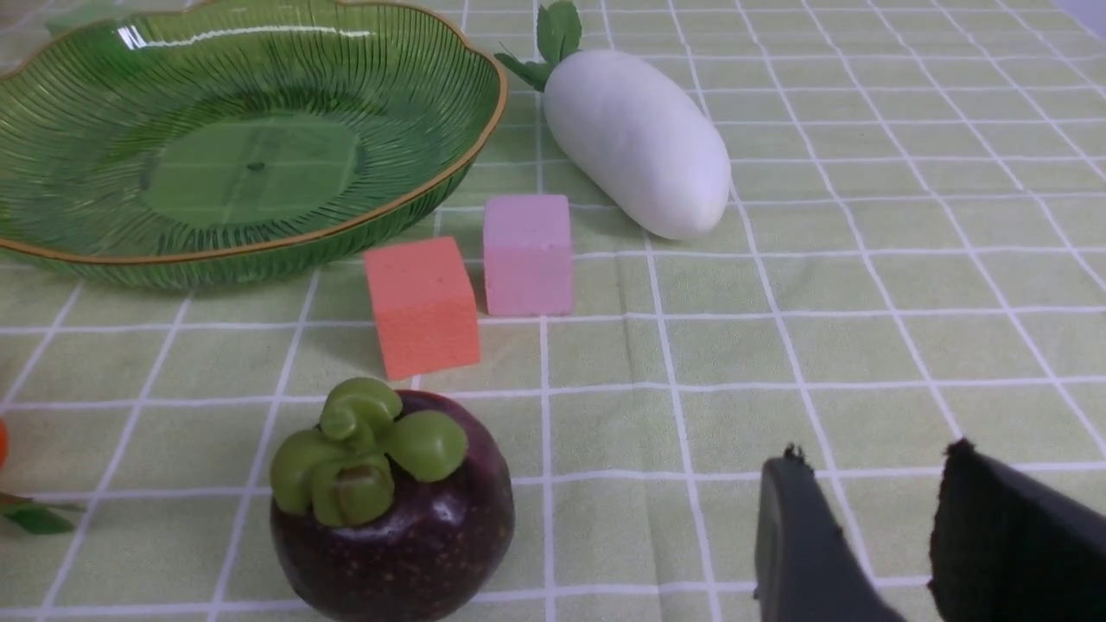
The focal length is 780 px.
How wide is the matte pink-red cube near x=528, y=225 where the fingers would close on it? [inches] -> 1.3in.
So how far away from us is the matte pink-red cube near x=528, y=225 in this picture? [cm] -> 30.0cm.
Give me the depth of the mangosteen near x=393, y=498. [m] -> 0.192m.
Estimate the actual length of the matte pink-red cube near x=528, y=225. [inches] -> 1.9in.
